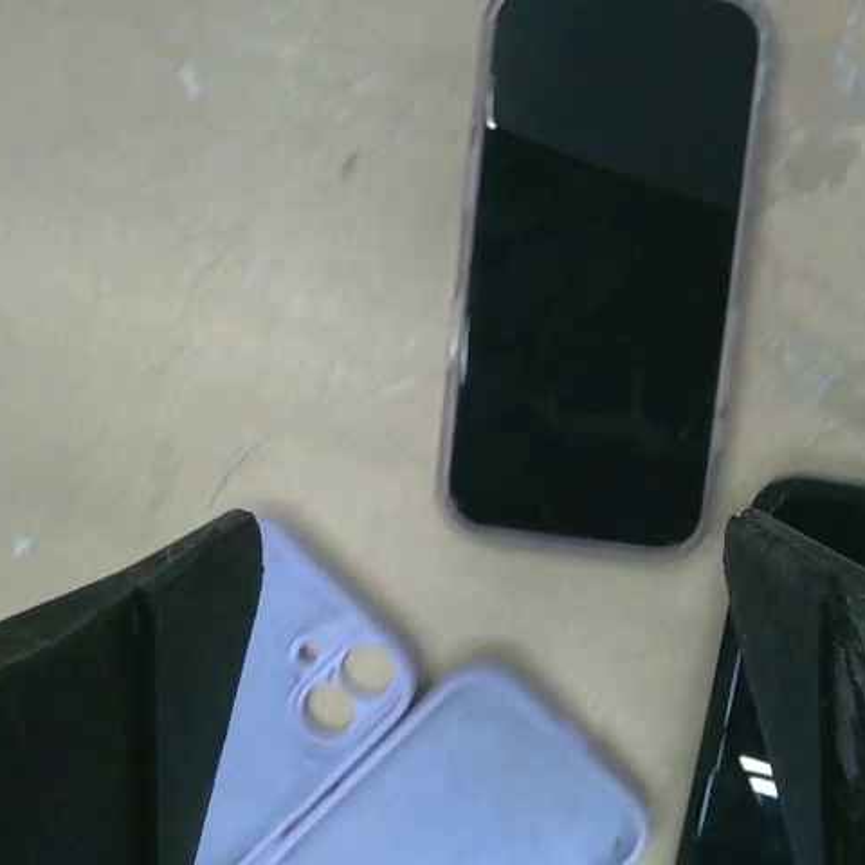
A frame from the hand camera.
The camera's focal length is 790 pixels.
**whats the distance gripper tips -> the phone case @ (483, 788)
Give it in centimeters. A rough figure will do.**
12

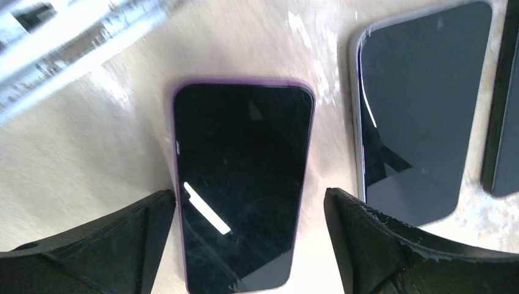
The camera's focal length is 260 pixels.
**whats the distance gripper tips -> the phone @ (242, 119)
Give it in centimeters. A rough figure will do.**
4

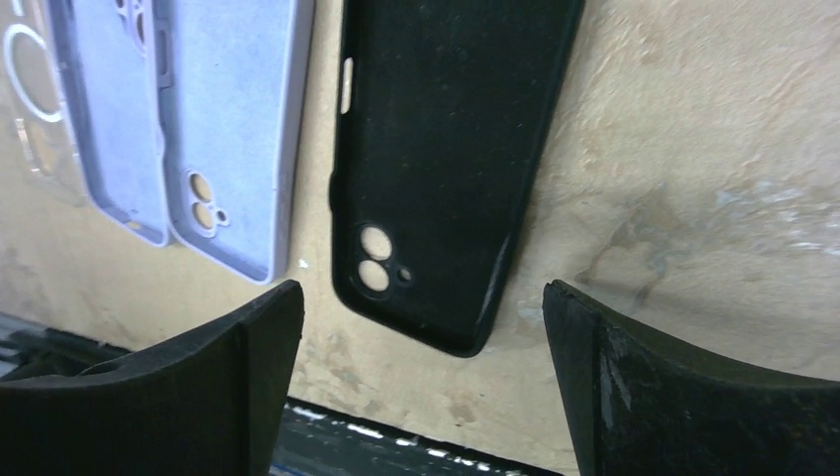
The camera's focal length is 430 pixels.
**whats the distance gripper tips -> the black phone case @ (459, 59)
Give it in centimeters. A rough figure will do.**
8

